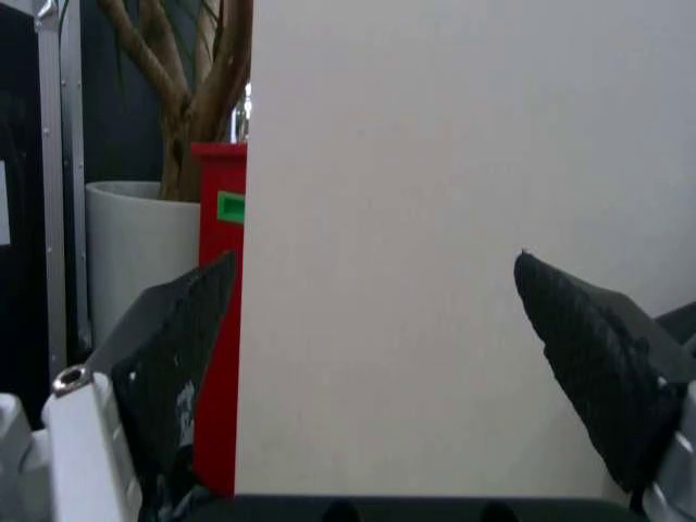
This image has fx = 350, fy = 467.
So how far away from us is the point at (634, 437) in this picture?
7.4 centimeters
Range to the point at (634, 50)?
35.4 centimeters
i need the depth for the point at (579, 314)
8.9 centimeters
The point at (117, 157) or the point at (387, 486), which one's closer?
the point at (387, 486)
